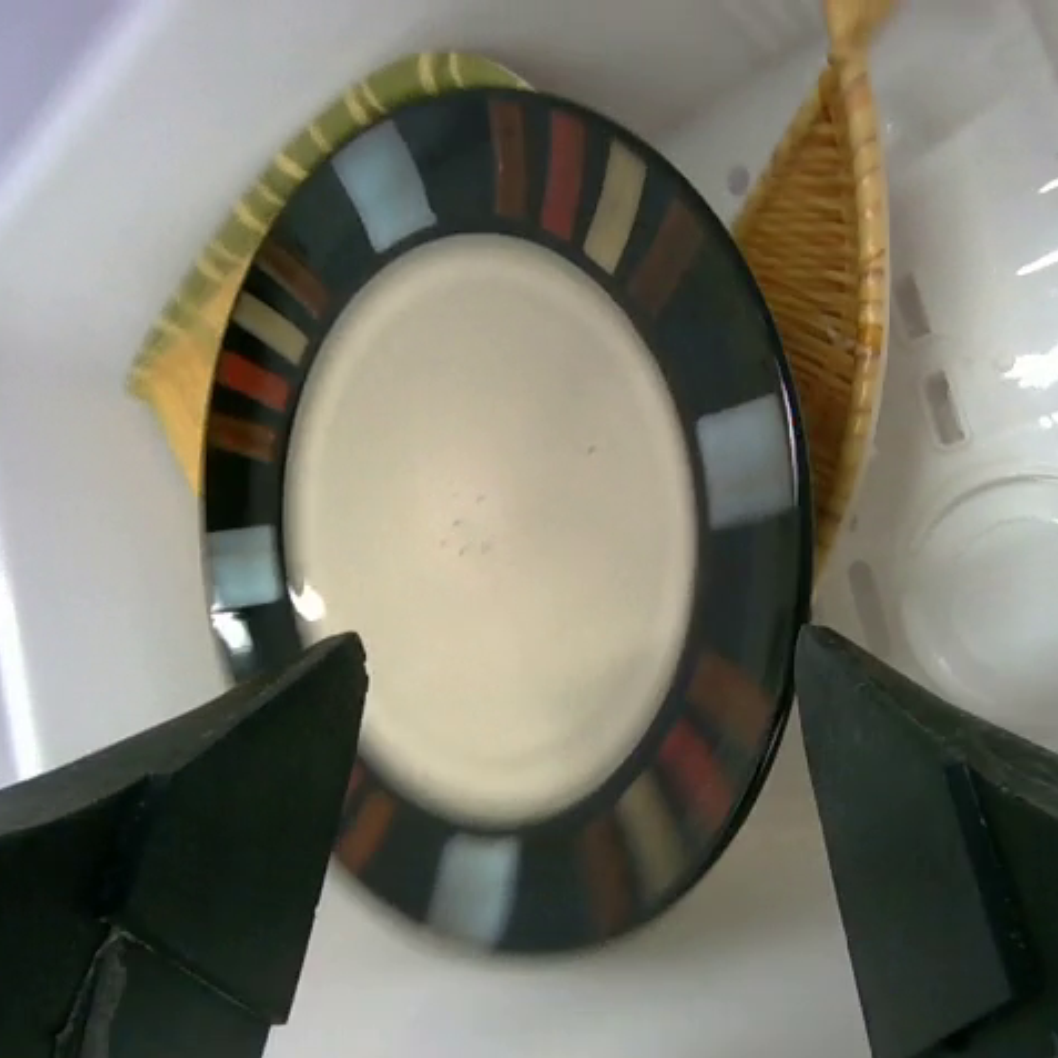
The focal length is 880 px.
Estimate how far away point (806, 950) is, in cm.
30.0
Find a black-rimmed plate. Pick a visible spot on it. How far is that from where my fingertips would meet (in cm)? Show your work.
Where the fingertips would meet: at (579, 652), depth ≈ 14.9 cm
Black-rimmed plate: at (504, 433), depth ≈ 25.1 cm
Ahead = object depth - fingertip depth = 25.1 - 14.9 = 10.2 cm
Right of the fingertips ≈ -2.5 cm
Down from the fingertips ≈ -4.9 cm
Straight-line distance = √(ahead² + right² + down²) = √(10.2² + (-2.5)² + (-4.9)²) = 11.6 cm
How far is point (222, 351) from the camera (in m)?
0.296
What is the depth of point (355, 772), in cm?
28.1
